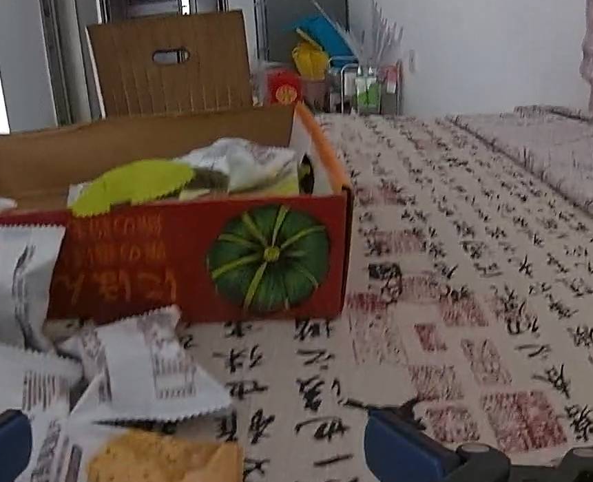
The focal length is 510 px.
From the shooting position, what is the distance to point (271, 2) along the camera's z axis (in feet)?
9.370

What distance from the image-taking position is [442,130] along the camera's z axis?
677 millimetres

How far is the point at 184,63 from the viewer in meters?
1.194

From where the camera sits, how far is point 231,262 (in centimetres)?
24.3

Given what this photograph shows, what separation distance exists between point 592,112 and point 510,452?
629 mm

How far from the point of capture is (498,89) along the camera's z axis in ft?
4.038

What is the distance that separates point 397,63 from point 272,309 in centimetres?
204.4

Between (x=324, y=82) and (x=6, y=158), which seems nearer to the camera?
(x=6, y=158)

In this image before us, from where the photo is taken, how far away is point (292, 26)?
2.919 metres

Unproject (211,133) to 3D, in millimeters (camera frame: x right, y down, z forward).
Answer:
(-71, -95, 437)

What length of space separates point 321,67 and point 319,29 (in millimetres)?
247

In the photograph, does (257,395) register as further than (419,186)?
No

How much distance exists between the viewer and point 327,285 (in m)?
0.254

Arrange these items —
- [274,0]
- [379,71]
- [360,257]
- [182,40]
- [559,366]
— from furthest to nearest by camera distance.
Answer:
[274,0] → [379,71] → [182,40] → [360,257] → [559,366]

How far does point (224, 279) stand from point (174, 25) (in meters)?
1.121

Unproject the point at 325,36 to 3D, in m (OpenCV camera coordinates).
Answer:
(0.187, -1.090, 2.590)

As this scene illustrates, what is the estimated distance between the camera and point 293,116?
1.438ft

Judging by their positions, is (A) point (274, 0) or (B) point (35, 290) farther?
(A) point (274, 0)

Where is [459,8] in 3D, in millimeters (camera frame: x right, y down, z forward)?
(514, -701, 1388)

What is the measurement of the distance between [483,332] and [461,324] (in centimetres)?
1.3

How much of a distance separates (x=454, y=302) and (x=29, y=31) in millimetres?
3377

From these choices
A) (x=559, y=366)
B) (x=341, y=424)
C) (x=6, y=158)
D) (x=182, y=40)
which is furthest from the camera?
(x=182, y=40)

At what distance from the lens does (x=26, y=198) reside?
0.437 m
